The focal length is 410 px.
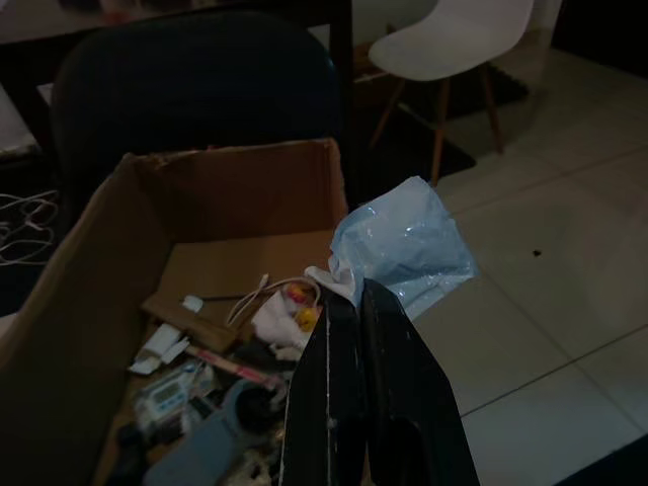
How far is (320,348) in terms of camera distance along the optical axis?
0.08m

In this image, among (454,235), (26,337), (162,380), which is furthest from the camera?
(162,380)

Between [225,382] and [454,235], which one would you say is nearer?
[454,235]

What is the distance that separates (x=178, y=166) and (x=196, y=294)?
0.19m

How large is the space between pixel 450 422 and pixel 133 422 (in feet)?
1.57

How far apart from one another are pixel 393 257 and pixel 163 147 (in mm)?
557

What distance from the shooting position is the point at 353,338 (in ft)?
0.26

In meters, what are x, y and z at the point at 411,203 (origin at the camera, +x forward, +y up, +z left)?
(0.120, 0.011, -0.026)

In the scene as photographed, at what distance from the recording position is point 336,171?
530 millimetres

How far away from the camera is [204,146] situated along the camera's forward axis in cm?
59.3

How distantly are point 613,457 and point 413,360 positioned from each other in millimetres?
991

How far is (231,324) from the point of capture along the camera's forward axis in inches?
21.37

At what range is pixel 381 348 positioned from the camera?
0.07m

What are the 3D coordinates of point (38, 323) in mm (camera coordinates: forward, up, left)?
(372, -78, 263)

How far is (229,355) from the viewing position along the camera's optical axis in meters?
0.51

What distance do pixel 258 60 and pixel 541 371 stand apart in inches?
34.07

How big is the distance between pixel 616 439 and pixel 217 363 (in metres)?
0.83

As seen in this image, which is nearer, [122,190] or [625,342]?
[122,190]

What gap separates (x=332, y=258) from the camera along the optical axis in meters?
0.12

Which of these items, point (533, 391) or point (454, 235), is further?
point (533, 391)

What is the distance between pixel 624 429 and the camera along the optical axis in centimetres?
82.1

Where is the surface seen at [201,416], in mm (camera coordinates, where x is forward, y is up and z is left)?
(404, -178, 123)

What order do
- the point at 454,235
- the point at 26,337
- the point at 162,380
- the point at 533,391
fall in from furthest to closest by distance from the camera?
the point at 533,391
the point at 162,380
the point at 26,337
the point at 454,235
